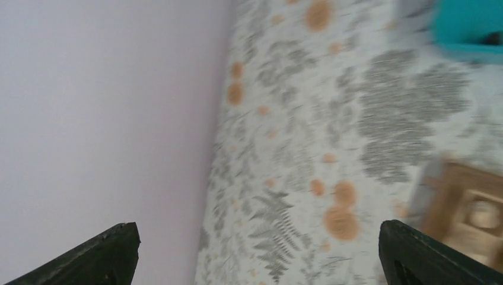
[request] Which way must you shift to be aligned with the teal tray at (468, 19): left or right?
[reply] For alignment with the teal tray at (468, 19), the direction of travel is right.
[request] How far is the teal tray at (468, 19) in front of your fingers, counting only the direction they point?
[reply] The approach depth from the fingertips to the teal tray at (468, 19) is about 8.0 in.
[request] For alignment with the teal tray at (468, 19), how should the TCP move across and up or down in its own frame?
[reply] To center the teal tray at (468, 19) on the tool axis, the gripper moves 8.0 in to the right and 2.9 in up.
